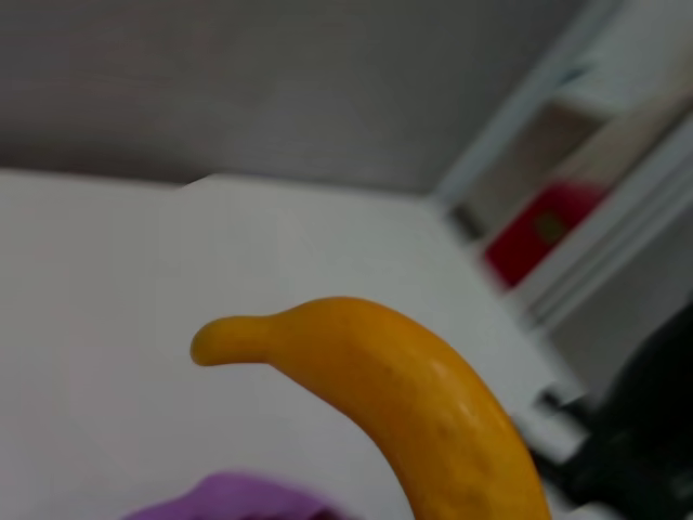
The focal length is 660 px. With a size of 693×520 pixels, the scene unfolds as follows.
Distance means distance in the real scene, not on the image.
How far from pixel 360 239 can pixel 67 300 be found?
333 millimetres

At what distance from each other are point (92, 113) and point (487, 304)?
0.465 meters

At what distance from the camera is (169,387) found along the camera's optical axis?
1.491 ft

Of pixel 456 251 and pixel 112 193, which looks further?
pixel 456 251

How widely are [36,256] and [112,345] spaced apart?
86 millimetres

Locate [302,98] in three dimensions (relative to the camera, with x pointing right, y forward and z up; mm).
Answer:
(-36, 650, 162)

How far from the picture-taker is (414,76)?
0.707 meters

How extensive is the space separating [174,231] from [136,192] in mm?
48

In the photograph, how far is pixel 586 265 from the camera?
1.570 m

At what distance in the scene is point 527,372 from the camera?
2.340 feet

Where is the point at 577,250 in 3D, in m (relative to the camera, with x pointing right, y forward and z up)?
(0.566, 1.577, 0.029)

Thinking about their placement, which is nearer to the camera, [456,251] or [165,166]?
[165,166]

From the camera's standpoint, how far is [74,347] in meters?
0.437

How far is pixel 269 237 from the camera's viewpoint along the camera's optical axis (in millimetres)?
630

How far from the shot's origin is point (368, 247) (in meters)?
0.711

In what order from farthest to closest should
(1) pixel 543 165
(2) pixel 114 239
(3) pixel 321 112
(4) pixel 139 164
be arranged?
1. (1) pixel 543 165
2. (3) pixel 321 112
3. (4) pixel 139 164
4. (2) pixel 114 239

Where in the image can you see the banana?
(401, 402)

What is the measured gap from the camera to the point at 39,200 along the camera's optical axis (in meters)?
0.506
